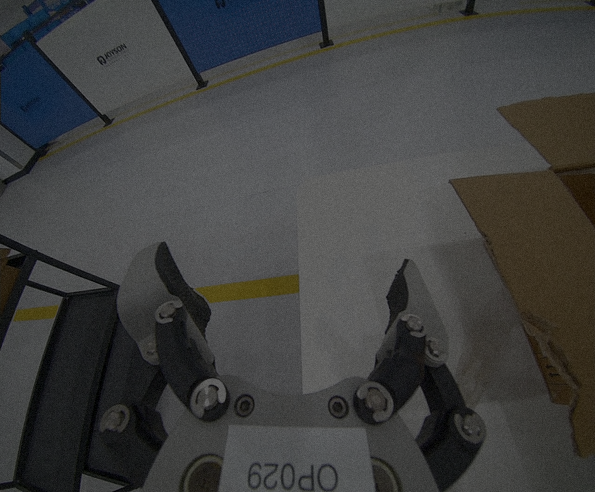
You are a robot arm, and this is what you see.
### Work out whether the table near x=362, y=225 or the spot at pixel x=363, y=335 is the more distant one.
the table near x=362, y=225

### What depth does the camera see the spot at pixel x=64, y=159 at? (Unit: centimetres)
about 243.1 cm

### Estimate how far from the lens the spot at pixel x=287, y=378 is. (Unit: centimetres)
about 91.4 cm

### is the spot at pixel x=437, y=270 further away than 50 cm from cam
no

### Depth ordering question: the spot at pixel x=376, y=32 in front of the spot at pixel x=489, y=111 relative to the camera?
no

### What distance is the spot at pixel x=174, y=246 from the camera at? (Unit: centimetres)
about 138.8 cm

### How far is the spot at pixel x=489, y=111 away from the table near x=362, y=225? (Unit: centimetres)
about 164.0 cm

